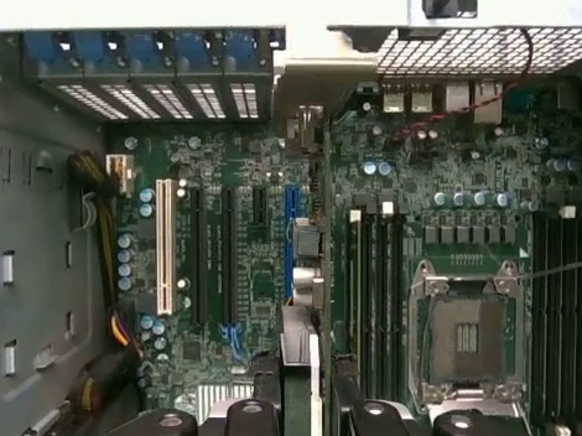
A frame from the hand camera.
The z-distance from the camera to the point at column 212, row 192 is 31.9 centimeters.
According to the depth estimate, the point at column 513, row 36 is 21.9 centimeters from the camera.
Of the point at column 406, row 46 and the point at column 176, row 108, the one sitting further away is the point at column 176, row 108.
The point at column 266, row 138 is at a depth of 32.1 centimeters.
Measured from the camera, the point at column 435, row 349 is 32.4 centimeters away.
